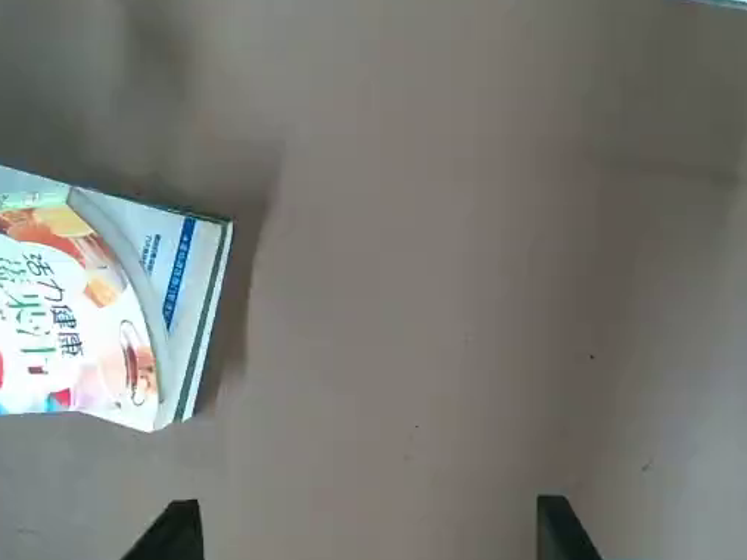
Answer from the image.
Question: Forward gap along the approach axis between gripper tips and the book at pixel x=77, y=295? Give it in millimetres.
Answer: Roughly 276 millimetres.

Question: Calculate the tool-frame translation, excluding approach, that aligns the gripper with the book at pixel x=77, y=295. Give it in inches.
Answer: The alignment correction needed for the book at pixel x=77, y=295 in the gripper frame is 9 inches left and 1 inch up.

